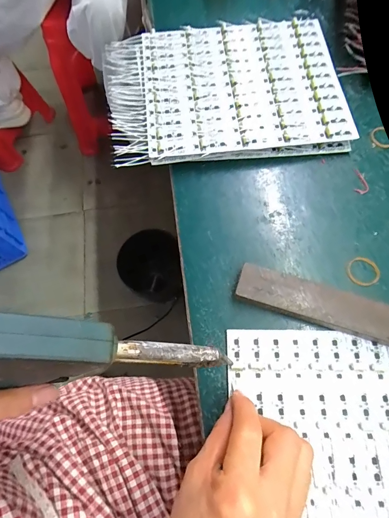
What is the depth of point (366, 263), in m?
0.297
